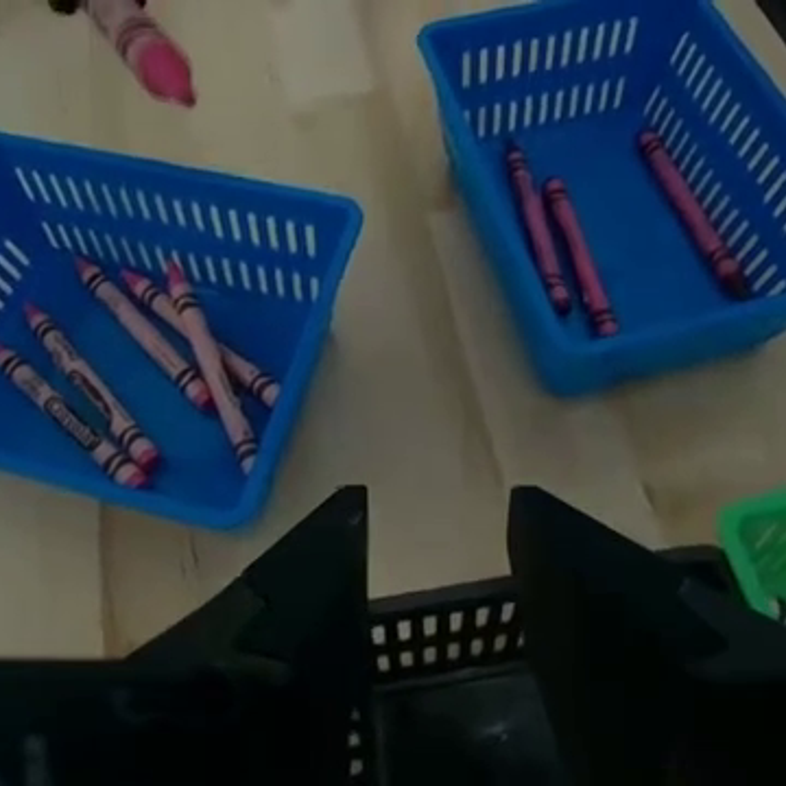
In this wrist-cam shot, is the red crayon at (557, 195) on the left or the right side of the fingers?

It's right for the red crayon at (557, 195).

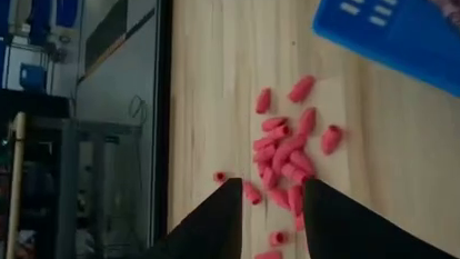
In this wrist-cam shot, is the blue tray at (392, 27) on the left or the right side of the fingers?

It's right for the blue tray at (392, 27).

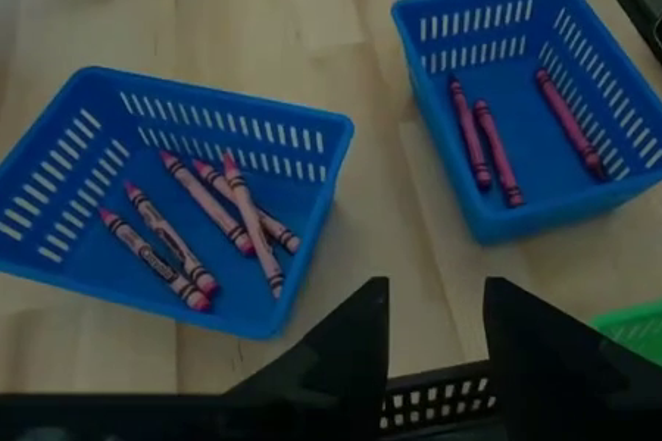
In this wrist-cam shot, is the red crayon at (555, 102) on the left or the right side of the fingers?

It's right for the red crayon at (555, 102).

